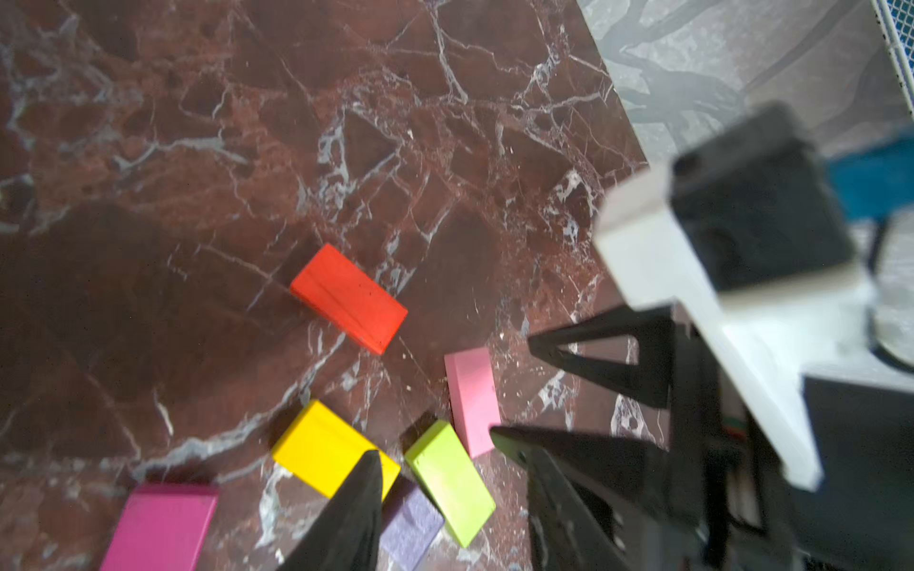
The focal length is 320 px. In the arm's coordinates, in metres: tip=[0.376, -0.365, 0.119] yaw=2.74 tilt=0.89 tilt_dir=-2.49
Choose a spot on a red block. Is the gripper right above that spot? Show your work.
Red block: pixel (331, 284)
Spot straight below the gripper: (356, 425)
Error right in the picture: about -0.024 m
Error up in the picture: about 0.070 m
Picture right, in the arm's axes = (cos(yaw), sin(yaw)) = (cos(2.74), sin(2.74)) = (-0.920, 0.391)
Picture up, in the arm's axes = (-sin(yaw), cos(yaw)) = (-0.391, -0.920)
Move = error right * picture right + error up * picture up = -0.024 * (-0.920, 0.391) + 0.070 * (-0.391, -0.920) = (-0.005, -0.074) m
New position = tip + move = (0.376, -0.365) + (-0.005, -0.074) = (0.371, -0.439) m
Distance to move = sqrt((-0.005)^2 + (-0.074)^2) = 0.074 m
Lined up (within 0.02 m)? 0.074 >= 0.02, so no
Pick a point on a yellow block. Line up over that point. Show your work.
Yellow block: pixel (322, 447)
Spot straight below the gripper: (356, 425)
Error right in the picture: about -0.020 m
Error up in the picture: about -0.006 m
Picture right, in the arm's axes = (cos(yaw), sin(yaw)) = (cos(2.74), sin(2.74)) = (-0.920, 0.391)
Picture up, in the arm's axes = (-sin(yaw), cos(yaw)) = (-0.391, -0.920)
Move = error right * picture right + error up * picture up = -0.020 * (-0.920, 0.391) + (-0.006) * (-0.391, -0.920) = (0.021, -0.002) m
New position = tip + move = (0.376, -0.365) + (0.021, -0.002) = (0.397, -0.367) m
Distance to move = sqrt(0.021^2 + (-0.002)^2) = 0.021 m
Lined up to begin with (within 0.02 m)? 0.021 >= 0.02, so no
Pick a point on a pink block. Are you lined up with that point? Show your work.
Pink block: pixel (468, 365)
Spot straight below the gripper: (356, 425)
Error right in the picture: about 0.069 m
Error up in the picture: about 0.032 m
Picture right, in the arm's axes = (cos(yaw), sin(yaw)) = (cos(2.74), sin(2.74)) = (-0.920, 0.391)
Picture up, in the arm's axes = (-sin(yaw), cos(yaw)) = (-0.391, -0.920)
Move = error right * picture right + error up * picture up = 0.069 * (-0.920, 0.391) + 0.032 * (-0.391, -0.920) = (-0.076, -0.002) m
New position = tip + move = (0.376, -0.365) + (-0.076, -0.002) = (0.300, -0.367) m
Distance to move = sqrt((-0.076)^2 + (-0.002)^2) = 0.076 m
Lined up (within 0.02 m)? 0.076 >= 0.02, so no
